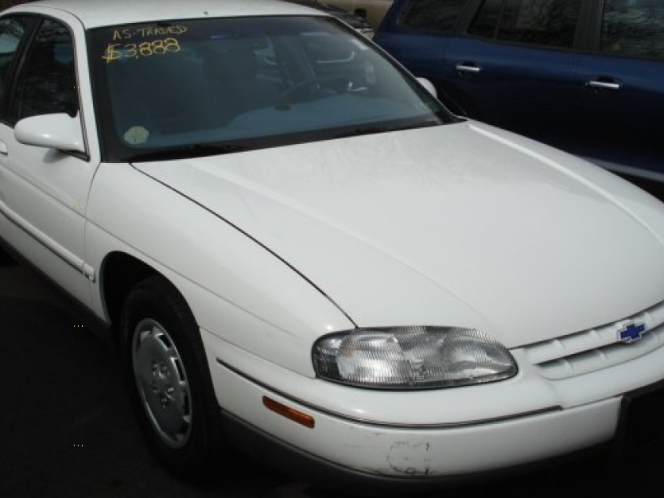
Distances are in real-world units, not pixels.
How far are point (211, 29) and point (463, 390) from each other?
215cm

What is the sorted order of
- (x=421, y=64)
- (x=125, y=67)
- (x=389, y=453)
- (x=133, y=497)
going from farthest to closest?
(x=421, y=64), (x=125, y=67), (x=133, y=497), (x=389, y=453)

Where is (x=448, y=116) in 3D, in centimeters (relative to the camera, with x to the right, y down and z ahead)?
(51, -59, 414)

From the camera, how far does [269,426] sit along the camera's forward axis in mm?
2593

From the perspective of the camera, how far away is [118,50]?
12.4 ft

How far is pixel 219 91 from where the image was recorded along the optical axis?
3.71m

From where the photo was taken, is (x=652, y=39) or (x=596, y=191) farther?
(x=652, y=39)

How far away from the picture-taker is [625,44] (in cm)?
511

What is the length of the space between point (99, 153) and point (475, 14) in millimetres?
3352

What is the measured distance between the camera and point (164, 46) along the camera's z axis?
3813mm

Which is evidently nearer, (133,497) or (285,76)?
(133,497)

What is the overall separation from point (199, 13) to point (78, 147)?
3.06 feet

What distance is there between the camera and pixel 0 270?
17.7ft

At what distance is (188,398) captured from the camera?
9.69 feet

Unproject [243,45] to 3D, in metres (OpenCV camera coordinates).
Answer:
(-0.37, -0.86, 3.93)

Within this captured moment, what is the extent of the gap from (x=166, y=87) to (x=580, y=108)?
8.36ft

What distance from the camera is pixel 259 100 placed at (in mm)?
3759

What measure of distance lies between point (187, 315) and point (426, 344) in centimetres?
79

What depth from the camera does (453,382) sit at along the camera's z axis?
2.47m

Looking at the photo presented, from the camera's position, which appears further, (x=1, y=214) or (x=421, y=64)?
(x=421, y=64)

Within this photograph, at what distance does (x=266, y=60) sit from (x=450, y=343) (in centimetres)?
188

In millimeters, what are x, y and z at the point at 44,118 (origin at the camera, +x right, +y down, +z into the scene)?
(-1094, -497, 3541)

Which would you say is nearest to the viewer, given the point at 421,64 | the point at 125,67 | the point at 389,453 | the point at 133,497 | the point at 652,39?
the point at 389,453
